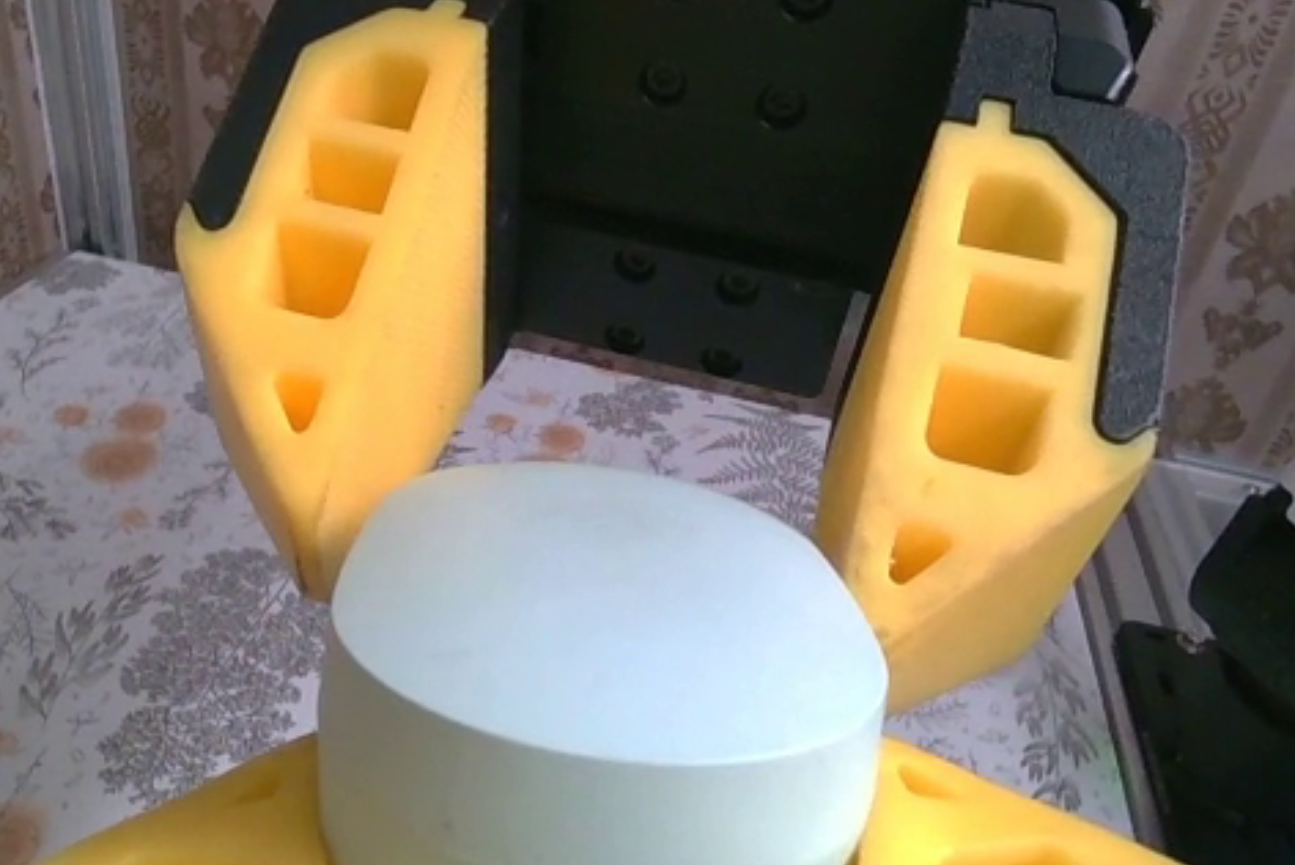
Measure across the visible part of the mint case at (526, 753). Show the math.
Actual size ≈ 3.5 cm
Endpoints: (318, 727), (871, 797)
Size in the image = sqrt((871 - 318)^2 + (797 - 727)^2) = 557 px
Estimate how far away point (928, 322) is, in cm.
10.3
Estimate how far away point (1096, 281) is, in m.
0.104
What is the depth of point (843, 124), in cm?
13.9
